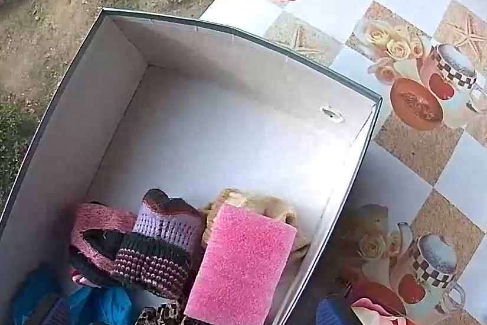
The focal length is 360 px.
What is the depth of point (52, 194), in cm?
28.2
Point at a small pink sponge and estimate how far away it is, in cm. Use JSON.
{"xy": [249, 245], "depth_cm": 22.1}
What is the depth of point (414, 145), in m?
0.261
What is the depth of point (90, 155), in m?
0.311
